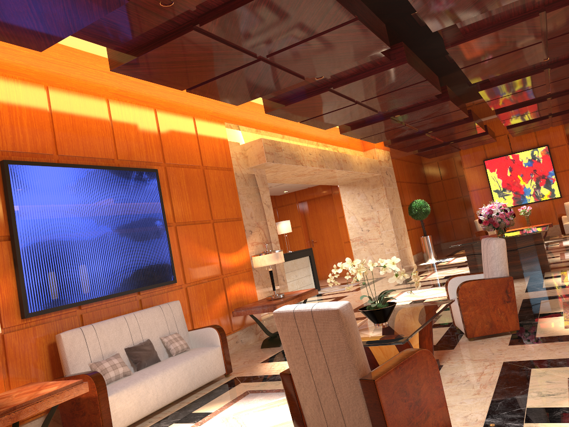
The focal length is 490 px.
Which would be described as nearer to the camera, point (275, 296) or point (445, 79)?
point (275, 296)

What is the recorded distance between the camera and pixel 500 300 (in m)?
4.97

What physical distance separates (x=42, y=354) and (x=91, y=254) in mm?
1068

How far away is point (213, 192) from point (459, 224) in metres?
14.3

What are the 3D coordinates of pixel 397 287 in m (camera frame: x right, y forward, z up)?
(2.41, 10.56, -2.00)

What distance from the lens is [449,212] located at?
763 inches

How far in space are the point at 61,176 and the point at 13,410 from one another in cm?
239

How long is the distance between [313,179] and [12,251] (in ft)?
26.1

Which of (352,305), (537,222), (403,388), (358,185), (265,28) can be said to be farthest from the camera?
(537,222)

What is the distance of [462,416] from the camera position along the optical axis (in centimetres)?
322

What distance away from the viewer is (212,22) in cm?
418

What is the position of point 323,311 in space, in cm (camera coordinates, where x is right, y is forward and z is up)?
(20, 261, -62)

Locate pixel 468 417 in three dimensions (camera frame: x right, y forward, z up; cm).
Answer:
(119, 317, -144)

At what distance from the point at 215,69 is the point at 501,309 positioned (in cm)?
384

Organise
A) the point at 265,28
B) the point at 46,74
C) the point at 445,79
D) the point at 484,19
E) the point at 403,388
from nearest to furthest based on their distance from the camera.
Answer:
the point at 403,388
the point at 265,28
the point at 46,74
the point at 484,19
the point at 445,79

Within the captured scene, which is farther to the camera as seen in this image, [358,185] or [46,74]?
[358,185]

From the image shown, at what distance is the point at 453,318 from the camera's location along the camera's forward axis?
5.61m

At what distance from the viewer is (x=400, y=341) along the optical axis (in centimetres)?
349

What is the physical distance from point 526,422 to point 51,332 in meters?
3.99

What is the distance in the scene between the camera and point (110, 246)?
5.36m

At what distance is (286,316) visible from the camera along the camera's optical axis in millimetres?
2824

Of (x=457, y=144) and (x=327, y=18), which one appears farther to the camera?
(x=457, y=144)

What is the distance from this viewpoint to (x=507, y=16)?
561 centimetres
